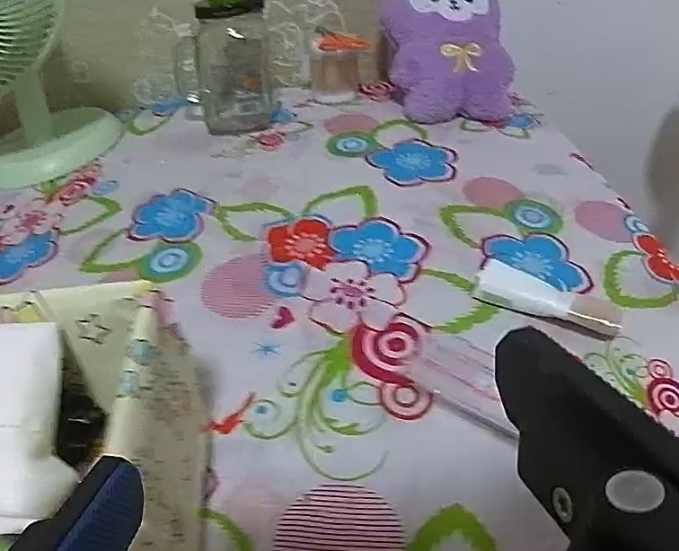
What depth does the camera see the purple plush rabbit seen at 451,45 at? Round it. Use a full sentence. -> Measured from the camera, the purple plush rabbit seen at 451,45 is 54 cm away.
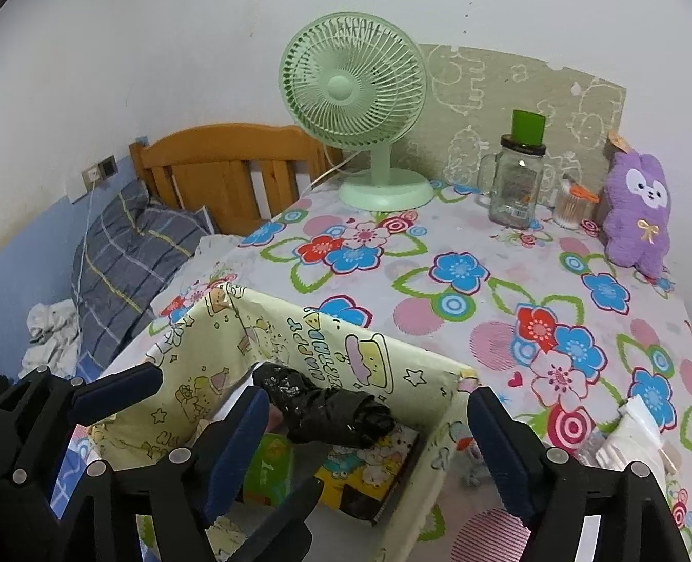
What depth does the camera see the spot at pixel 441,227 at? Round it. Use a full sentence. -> Measured from the camera, the spot at pixel 441,227 is 46 cm away.
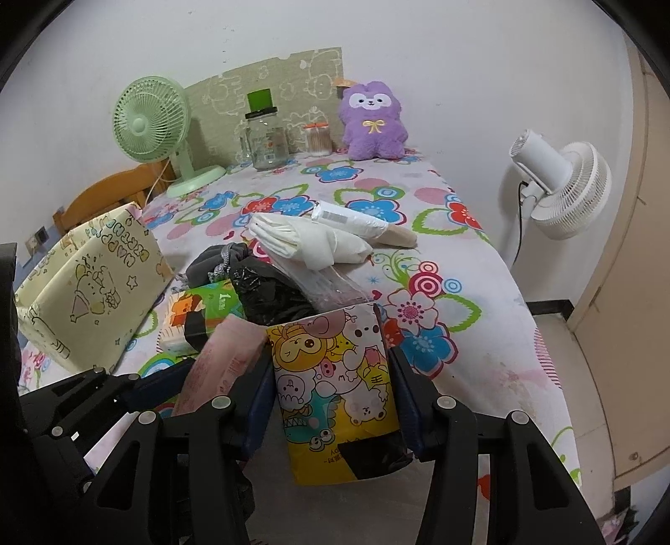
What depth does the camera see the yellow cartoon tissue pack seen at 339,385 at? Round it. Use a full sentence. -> Measured from the camera, the yellow cartoon tissue pack seen at 339,385 is 10 cm away.
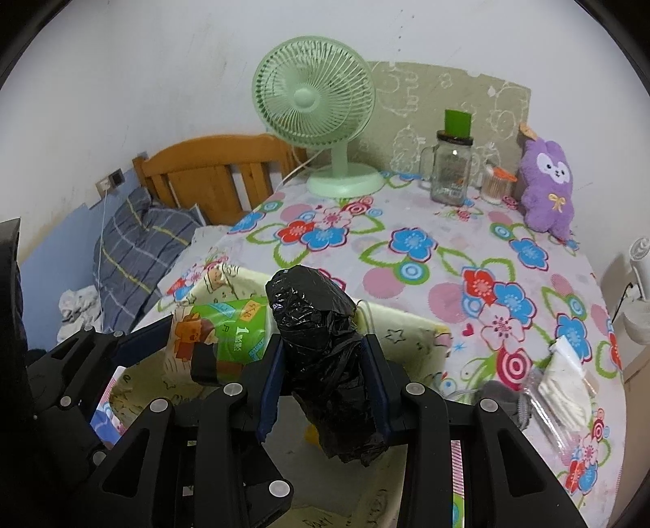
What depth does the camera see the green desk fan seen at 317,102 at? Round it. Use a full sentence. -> Measured from the camera, the green desk fan seen at 317,102 is 32 cm away.
